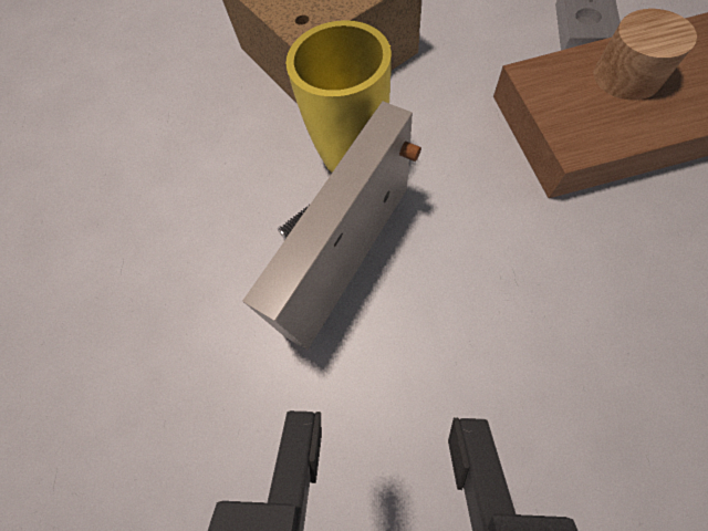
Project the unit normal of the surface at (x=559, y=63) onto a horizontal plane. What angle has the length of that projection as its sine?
0°
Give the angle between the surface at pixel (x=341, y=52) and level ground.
89°
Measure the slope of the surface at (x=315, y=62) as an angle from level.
89°
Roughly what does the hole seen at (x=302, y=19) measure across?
12 millimetres
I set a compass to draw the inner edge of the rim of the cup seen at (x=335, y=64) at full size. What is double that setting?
58 millimetres
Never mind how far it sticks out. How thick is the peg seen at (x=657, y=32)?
49 millimetres
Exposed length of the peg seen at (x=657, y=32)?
37 millimetres
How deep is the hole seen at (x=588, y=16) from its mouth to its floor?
8 millimetres
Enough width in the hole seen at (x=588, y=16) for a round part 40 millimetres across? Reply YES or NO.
NO
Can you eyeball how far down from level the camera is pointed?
67°
